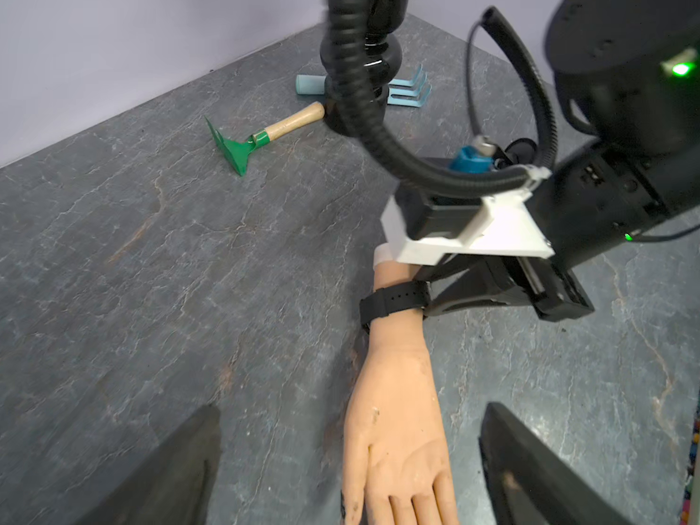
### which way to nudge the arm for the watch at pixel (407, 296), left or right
Right

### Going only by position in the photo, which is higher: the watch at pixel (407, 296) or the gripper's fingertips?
The watch at pixel (407, 296)

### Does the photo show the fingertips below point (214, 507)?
No

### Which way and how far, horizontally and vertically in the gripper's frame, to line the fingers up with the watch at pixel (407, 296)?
Right by 5.3 cm, down by 6.8 cm

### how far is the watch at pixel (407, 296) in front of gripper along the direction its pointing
15.4 cm

